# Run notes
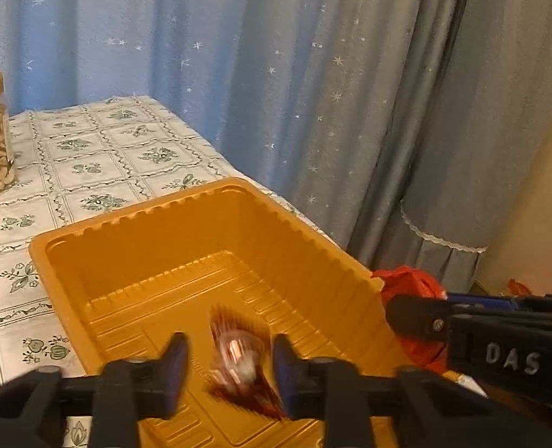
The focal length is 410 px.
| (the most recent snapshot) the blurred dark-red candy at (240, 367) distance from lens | 13.1 cm |
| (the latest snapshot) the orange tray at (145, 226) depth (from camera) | 33.1 cm |
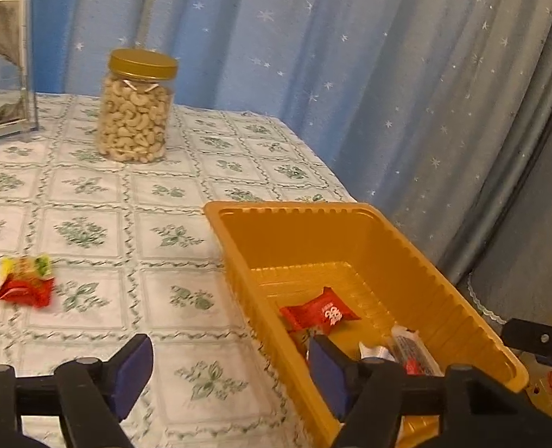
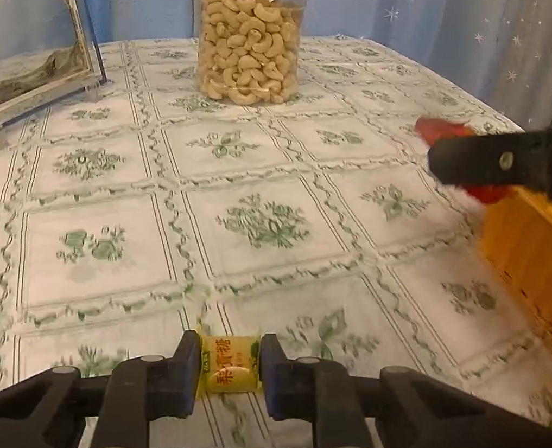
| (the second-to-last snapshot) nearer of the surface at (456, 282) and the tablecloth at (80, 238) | The tablecloth at (80, 238) |
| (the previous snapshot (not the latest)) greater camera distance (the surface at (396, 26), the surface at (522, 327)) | The surface at (396, 26) |
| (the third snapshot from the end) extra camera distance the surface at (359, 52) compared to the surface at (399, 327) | 93.1 cm |
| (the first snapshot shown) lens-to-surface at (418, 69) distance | 115.4 cm |
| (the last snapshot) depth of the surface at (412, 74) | 52.5 cm |
